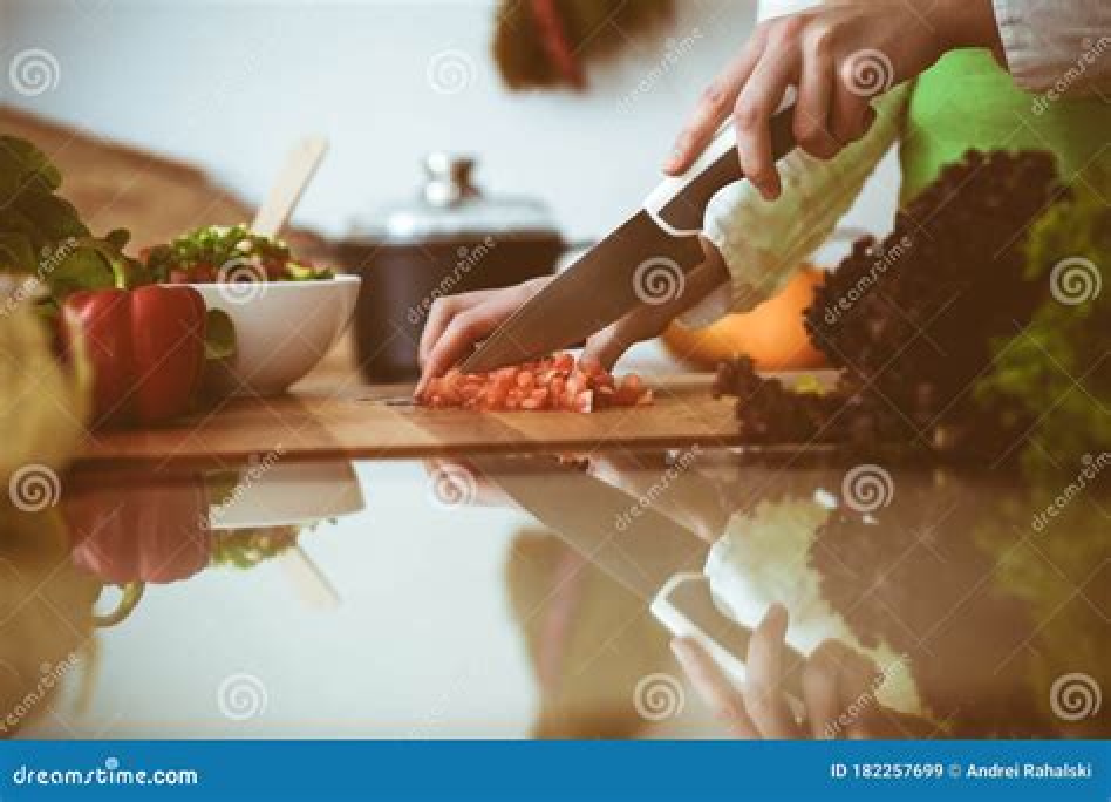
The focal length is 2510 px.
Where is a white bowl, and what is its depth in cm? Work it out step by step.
Pixel: (277, 331)
Opposite edges: (205, 378), (359, 282)
Size in the image = √((359 - 205)² + (378 - 282)²) = 181 px
Physical size ≈ 15.2 cm
Depth = focal length · physical size / size in the image = 2510 · 15.2 / 181 = 210.8 cm
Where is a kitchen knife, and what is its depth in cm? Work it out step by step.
Pixel: (626, 261)
Opposite edges: (465, 371), (793, 113)
Size in the image = √((793 - 465)² + (371 - 113)²) = 417 px
Physical size ≈ 31.2 cm
Depth = focal length · physical size / size in the image = 2510 · 31.2 / 417 = 187.8 cm
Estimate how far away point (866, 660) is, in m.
1.60
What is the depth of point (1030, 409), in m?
1.80
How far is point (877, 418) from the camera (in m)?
1.86
